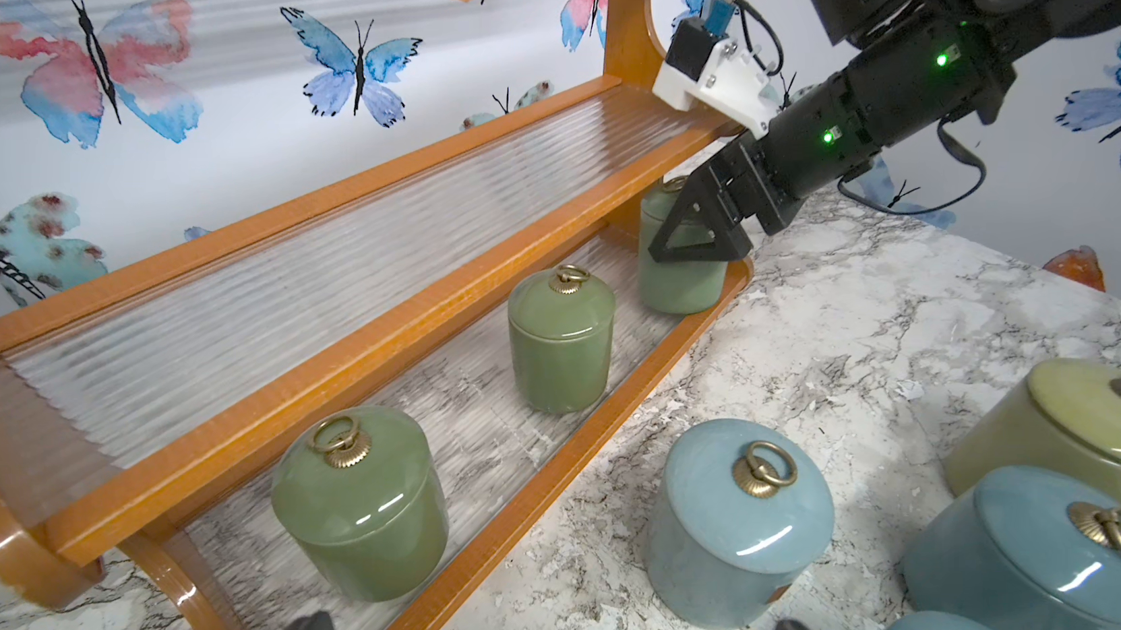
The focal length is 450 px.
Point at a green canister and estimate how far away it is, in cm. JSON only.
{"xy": [360, 510], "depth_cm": 20.3}
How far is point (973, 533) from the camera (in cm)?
22.8
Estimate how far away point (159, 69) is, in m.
0.40
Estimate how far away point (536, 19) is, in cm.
57.2
